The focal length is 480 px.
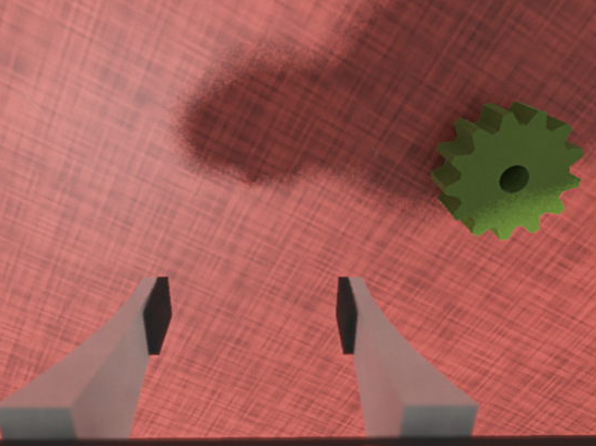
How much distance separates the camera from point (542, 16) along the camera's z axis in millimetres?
146

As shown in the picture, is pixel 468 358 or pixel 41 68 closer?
pixel 41 68

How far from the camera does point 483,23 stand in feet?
0.479

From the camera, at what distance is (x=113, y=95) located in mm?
149

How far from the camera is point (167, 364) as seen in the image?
0.194 m

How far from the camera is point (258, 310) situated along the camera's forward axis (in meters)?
0.185

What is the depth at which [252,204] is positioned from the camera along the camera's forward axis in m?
0.166

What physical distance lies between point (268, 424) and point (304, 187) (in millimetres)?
113

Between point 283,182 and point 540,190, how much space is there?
8.2 cm

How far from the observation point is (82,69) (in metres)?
0.145

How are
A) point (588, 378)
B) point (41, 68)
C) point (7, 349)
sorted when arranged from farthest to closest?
point (588, 378)
point (7, 349)
point (41, 68)

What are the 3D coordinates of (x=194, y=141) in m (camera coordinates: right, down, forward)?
(-0.034, -0.027, 0.156)

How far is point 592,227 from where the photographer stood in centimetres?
17.7

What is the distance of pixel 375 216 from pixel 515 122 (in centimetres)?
5.3

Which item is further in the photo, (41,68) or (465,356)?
(465,356)

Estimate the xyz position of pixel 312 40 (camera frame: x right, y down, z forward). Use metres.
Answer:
(0.004, -0.055, 0.145)

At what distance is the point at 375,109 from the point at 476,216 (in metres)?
0.047
